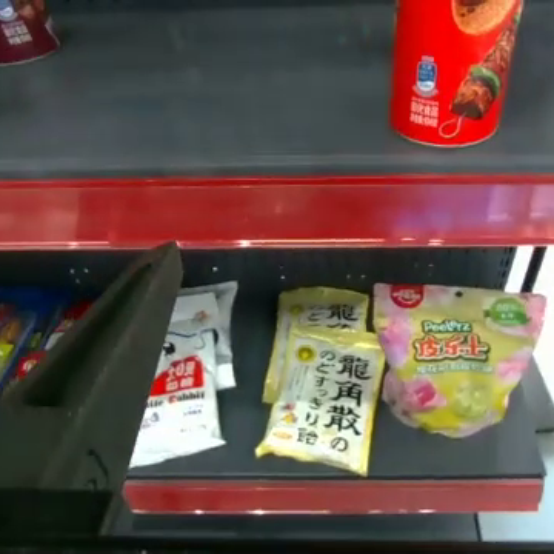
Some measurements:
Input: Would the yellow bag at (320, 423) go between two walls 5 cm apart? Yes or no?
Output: No
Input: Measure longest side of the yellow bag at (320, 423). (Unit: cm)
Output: 17.5
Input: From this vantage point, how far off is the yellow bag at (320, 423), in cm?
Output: 60.5
